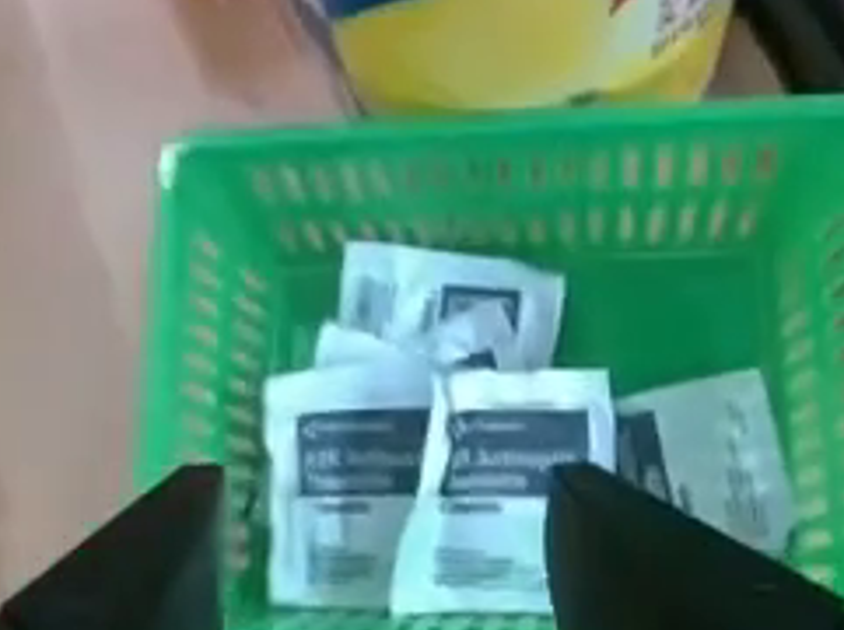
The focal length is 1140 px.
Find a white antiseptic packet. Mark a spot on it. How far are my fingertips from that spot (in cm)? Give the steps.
Where the fingertips would meet: at (404, 500), depth ≈ 10.9 cm
White antiseptic packet: at (348, 414), depth ≈ 26.4 cm
Forward = object depth − fingertip depth = 26.4 − 10.9 = 15.5 cm
Right of the fingertips ≈ 0.2 cm
Down from the fingertips ≈ 0.7 cm
Straight-line distance = √(forward² + right² + down²) = √(15.5² + 0.2² + 0.7²) = 15.5 cm
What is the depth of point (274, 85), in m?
0.323
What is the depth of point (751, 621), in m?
0.071
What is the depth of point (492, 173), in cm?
25.7
